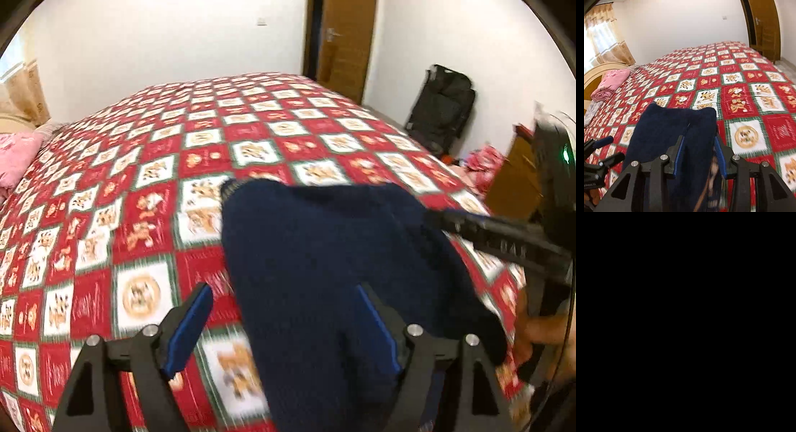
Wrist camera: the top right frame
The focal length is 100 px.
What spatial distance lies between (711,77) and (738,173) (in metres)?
0.39

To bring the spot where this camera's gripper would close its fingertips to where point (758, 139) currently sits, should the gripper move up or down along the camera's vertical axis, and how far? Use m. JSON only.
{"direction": "down", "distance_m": 0.022}

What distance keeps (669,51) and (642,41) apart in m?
0.67

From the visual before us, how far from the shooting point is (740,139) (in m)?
0.18

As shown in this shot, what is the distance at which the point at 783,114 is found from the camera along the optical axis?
169 millimetres

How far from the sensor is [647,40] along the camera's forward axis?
65.14 inches

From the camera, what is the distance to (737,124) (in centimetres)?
20.7

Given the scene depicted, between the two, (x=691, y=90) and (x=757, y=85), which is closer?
(x=757, y=85)

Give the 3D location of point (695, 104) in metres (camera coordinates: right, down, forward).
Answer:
(0.018, -0.005, 0.311)

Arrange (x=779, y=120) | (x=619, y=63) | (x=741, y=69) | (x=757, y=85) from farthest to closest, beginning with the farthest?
1. (x=619, y=63)
2. (x=741, y=69)
3. (x=757, y=85)
4. (x=779, y=120)

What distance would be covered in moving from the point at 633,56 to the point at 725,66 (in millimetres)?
2189

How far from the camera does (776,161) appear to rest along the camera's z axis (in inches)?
4.37

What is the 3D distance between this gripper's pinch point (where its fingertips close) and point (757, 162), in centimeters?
12.3

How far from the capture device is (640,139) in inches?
7.86

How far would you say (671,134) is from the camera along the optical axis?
0.20 m

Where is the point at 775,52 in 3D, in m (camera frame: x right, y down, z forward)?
(1.596, -1.079, 1.181)

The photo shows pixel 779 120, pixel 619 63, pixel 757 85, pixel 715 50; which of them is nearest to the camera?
pixel 779 120

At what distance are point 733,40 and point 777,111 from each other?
2.08 m

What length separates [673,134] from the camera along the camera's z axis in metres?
0.20

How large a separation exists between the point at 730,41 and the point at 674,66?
76.1cm

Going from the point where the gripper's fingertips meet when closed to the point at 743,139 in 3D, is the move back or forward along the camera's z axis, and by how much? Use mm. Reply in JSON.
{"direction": "forward", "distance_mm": 49}

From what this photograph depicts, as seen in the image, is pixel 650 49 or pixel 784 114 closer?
pixel 784 114

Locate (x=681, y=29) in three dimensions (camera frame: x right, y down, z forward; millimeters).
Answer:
(-196, -1523, 1568)

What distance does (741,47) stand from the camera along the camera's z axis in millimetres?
630

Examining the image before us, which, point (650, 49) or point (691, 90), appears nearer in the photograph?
point (691, 90)

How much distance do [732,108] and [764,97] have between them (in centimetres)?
10.6

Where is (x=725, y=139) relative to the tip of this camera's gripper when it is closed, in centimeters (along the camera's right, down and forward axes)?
(6.0, 2.6, 6.7)
